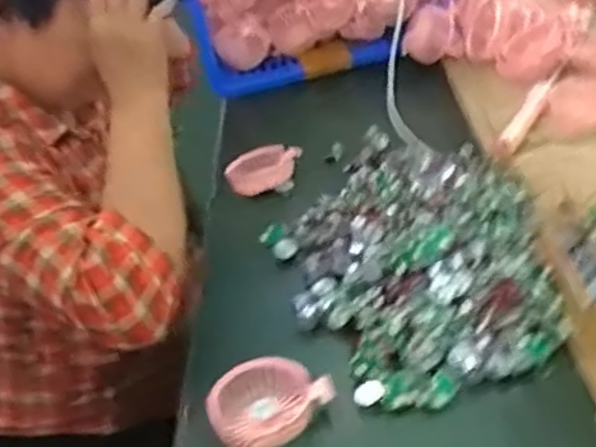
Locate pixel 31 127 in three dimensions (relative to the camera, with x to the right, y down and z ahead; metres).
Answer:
(-0.291, -0.105, 0.833)

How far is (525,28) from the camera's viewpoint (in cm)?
114.7

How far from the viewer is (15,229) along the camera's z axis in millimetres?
745

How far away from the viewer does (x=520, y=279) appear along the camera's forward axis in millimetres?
739

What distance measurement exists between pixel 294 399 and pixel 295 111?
73.9cm

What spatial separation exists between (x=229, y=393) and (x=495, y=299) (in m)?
0.27

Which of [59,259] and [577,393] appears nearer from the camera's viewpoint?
[577,393]

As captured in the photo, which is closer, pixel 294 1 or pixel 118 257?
pixel 118 257

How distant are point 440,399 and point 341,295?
0.15 metres

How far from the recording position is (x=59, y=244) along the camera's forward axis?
0.74m

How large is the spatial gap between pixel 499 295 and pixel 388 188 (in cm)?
19.1

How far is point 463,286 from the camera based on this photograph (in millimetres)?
738

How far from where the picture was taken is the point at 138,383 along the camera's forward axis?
36.67 inches

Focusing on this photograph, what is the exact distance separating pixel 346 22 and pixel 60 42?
0.59 metres

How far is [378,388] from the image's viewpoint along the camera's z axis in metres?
0.68

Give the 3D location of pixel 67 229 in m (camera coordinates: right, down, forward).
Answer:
(-0.225, 0.006, 0.743)

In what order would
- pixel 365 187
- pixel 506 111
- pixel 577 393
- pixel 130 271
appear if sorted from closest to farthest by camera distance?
pixel 577 393 → pixel 130 271 → pixel 365 187 → pixel 506 111

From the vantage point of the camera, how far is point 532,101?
3.348 feet

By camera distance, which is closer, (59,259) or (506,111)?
(59,259)

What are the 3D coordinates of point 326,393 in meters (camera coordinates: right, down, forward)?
(0.025, 0.154, 0.677)

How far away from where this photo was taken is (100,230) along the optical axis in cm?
73.2

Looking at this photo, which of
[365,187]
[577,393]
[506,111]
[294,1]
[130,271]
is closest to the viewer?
[577,393]

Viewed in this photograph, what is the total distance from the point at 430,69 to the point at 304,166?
0.948 feet
